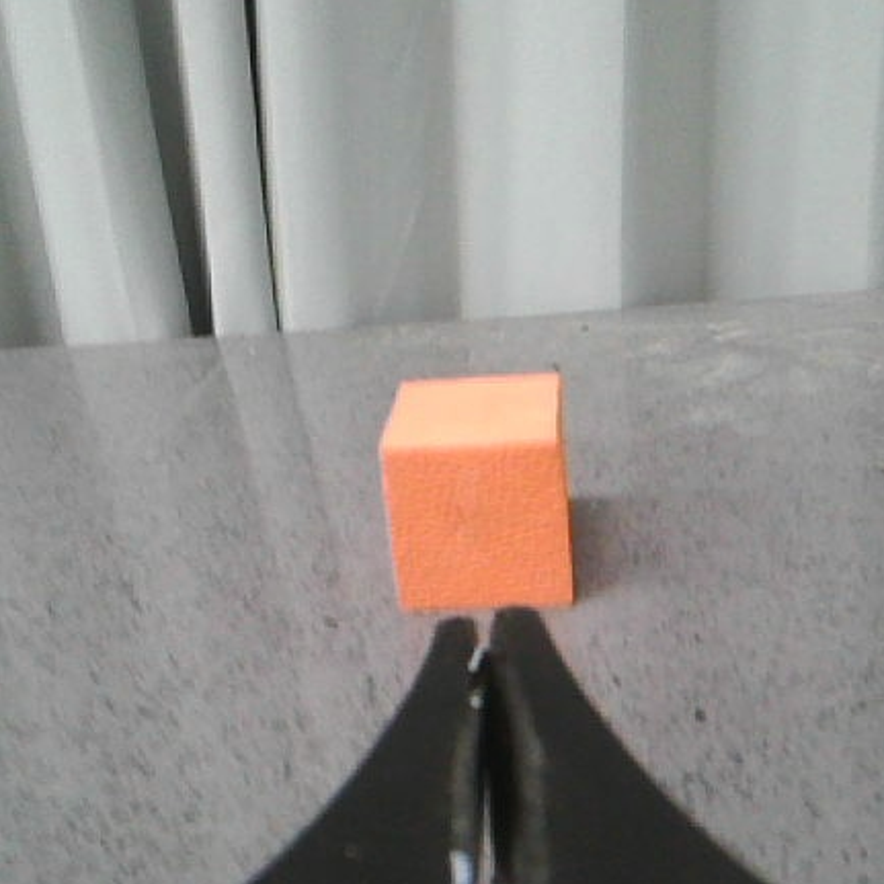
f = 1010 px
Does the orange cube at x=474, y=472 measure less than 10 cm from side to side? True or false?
True

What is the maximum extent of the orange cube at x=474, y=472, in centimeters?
8.2 cm

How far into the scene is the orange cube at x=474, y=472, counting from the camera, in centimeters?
32.0 cm

